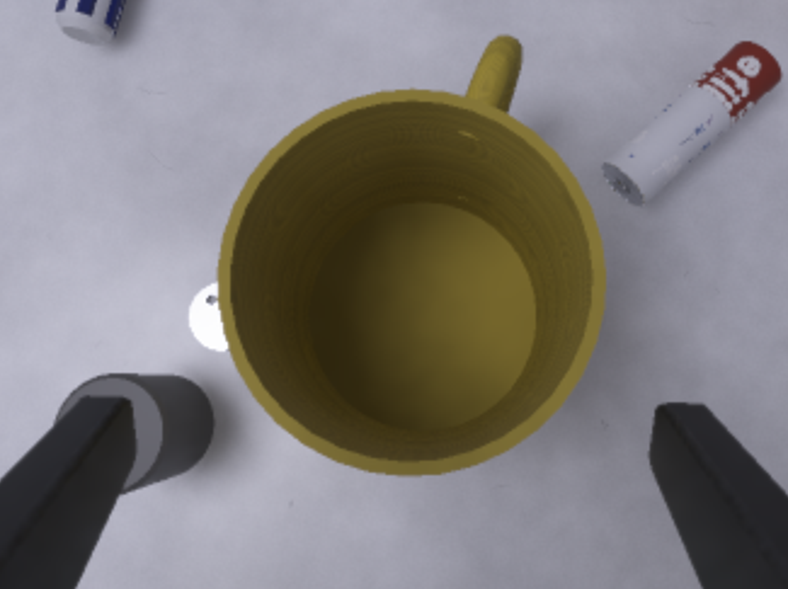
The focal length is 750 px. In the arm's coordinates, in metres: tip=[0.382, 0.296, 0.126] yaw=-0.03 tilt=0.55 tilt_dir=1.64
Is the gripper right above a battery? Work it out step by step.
Battery: at (692, 122)
Where the gripper would land: (423, 400)
Error right in the picture ≈ 0.094 m
Error up in the picture ≈ 0.096 m
Picture right, in the arm's axes = (cos(yaw), sin(yaw)) = (cos(-0.03), sin(-0.03)) = (1.000, -0.030)
Picture up, in the arm's axes = (-sin(yaw), cos(yaw)) = (0.030, 1.000)
Move = error right × picture right + error up × picture up = 0.094 × (1.000, -0.030) + 0.096 × (0.030, 1.000) = (0.097, 0.093) m
New position = tip + move = (0.382, 0.296) + (0.097, 0.093) = (0.479, 0.389) m
Length of the move = √(0.097² + 0.093²) = 0.134 m
Lined up (within 0.02 m)? 0.134 ≥ 0.02, so no
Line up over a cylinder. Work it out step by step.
Cylinder: at (161, 422)
Where the gripper would land: (423, 400)
Error right in the picture ≈ -0.077 m
Error up in the picture ≈ -0.006 m
Picture right, in the arm's axes = (cos(yaw), sin(yaw)) = (cos(-0.03), sin(-0.03)) = (1.000, -0.030)
Picture up, in the arm's axes = (-sin(yaw), cos(yaw)) = (0.030, 1.000)
Move = error right × picture right + error up × picture up = -0.077 × (1.000, -0.030) + (-0.006) × (0.030, 1.000) = (-0.077, -0.004) m
New position = tip + move = (0.382, 0.296) + (-0.077, -0.004) = (0.305, 0.292) m
Length of the move = √((-0.077)² + (-0.004)²) = 0.077 m
Lined up to begin with (within 0.02 m)? 0.077 ≥ 0.02, so no
